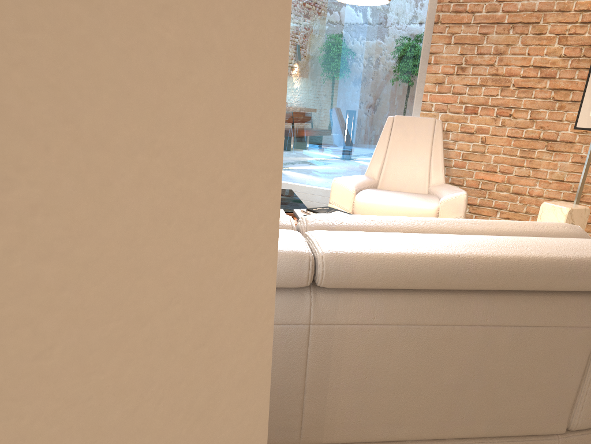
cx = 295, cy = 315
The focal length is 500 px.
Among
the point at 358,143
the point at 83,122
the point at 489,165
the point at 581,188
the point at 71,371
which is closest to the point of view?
the point at 83,122

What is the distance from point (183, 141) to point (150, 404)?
0.93 feet

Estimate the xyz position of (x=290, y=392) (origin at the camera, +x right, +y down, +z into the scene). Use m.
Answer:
(-0.01, 0.19, 1.26)

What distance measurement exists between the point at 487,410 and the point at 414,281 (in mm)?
468

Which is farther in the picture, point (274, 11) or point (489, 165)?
point (489, 165)

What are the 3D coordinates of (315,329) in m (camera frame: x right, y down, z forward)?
(0.05, 0.03, 1.20)

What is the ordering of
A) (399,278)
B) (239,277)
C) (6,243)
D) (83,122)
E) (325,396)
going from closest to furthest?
(6,243)
(83,122)
(239,277)
(399,278)
(325,396)

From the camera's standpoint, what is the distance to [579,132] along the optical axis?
3889mm

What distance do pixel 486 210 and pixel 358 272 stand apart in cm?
369

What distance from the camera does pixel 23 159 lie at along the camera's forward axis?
0.37 meters

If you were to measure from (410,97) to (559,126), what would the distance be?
51.0 inches

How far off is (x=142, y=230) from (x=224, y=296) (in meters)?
0.17

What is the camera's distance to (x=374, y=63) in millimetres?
4616

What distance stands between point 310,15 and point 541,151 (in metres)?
2.51

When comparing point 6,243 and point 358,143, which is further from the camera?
point 358,143

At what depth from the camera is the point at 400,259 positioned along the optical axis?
1161 millimetres

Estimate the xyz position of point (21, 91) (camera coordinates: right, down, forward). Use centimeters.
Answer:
(-19, -16, 36)

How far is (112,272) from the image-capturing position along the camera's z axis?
0.47 meters

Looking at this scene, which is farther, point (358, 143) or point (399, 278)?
point (358, 143)

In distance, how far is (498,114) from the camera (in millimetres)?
4137

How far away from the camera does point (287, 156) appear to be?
5375 millimetres

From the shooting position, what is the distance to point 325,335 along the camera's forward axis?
47.6 inches

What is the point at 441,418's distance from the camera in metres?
1.37
